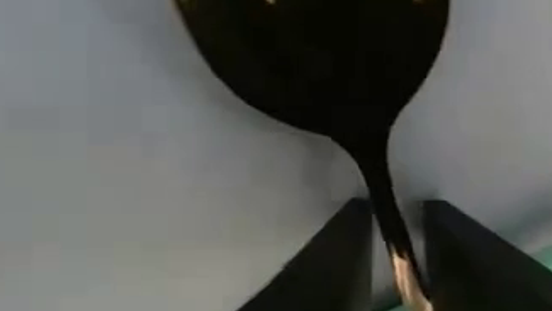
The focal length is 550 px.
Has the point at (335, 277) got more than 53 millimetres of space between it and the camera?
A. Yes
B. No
A.
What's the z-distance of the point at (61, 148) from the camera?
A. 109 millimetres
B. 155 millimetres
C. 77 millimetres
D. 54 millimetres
A.
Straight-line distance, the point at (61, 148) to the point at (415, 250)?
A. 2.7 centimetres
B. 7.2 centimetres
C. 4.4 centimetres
B.
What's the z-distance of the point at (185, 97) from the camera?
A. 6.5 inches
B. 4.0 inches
B.
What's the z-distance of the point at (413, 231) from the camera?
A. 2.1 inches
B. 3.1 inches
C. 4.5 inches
C.
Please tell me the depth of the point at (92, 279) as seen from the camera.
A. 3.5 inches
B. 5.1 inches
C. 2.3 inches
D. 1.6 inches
B.
